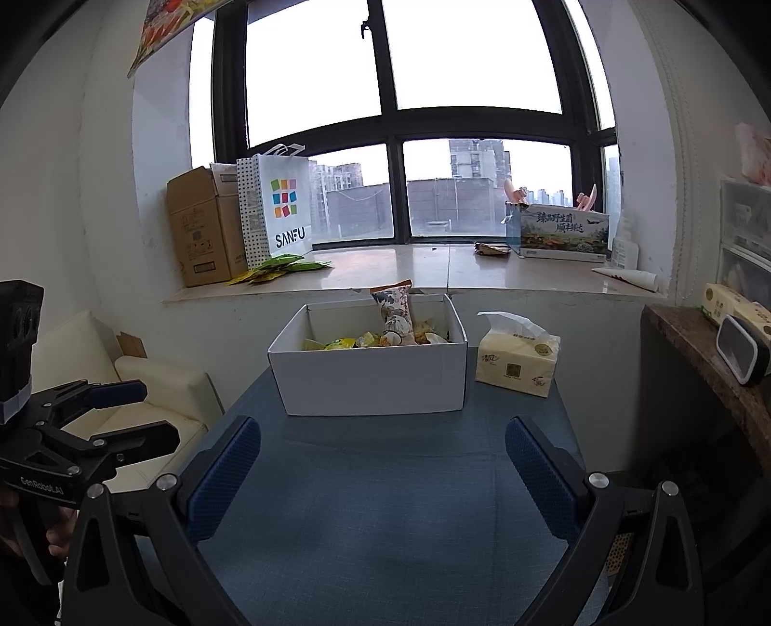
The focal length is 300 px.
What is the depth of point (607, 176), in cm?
69.0
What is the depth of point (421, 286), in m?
0.591
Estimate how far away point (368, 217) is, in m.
1.111
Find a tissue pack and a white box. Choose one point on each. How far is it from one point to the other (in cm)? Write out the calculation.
Tissue pack: at (518, 355), depth ≈ 42.6 cm
White box: at (400, 379), depth ≈ 41.4 cm
Offset in the image plane ≈ 18.9 cm
Depth offset = 42.6 - 41.4 = 1.2 cm
Straight-line distance = √(offset in the image plane² + depth offset²) = √(18.9² + 1.2²) = 18.9 cm
